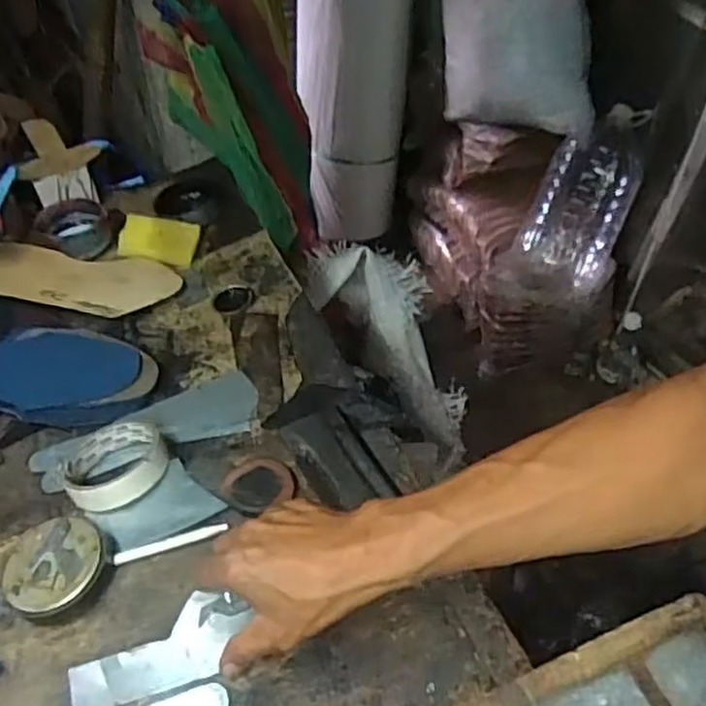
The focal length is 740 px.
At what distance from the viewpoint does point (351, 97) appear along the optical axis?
1.941 m

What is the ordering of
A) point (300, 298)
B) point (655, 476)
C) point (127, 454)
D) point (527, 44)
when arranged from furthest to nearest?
1. point (527, 44)
2. point (300, 298)
3. point (127, 454)
4. point (655, 476)

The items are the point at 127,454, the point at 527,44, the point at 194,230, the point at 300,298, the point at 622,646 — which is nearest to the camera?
the point at 622,646

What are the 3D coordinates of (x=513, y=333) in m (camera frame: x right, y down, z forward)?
(0.358, -0.044, 1.656)

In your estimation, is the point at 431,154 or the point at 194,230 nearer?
the point at 194,230

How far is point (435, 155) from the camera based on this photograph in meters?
2.036

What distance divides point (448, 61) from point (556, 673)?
1.545m

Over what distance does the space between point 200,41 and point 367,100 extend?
4.024ft

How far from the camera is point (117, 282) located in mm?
786

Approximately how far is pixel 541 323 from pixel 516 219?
27.6 cm

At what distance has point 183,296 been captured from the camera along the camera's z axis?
79.2 cm

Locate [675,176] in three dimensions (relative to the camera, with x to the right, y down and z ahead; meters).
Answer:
(0.683, -0.373, 1.572)

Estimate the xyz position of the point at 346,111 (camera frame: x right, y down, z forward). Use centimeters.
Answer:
(-1.7, -63.8, 195.8)

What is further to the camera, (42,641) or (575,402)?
(575,402)

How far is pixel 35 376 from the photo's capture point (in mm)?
691

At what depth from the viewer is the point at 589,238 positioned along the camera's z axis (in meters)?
1.635

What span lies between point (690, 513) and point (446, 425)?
1.825 ft

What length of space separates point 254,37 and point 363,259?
1.008 ft

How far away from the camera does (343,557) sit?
1.441 feet

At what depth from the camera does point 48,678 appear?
50.8 cm

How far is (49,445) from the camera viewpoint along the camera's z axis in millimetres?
667

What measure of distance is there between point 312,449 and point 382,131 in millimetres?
1558

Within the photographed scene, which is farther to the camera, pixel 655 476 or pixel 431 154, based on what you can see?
pixel 431 154
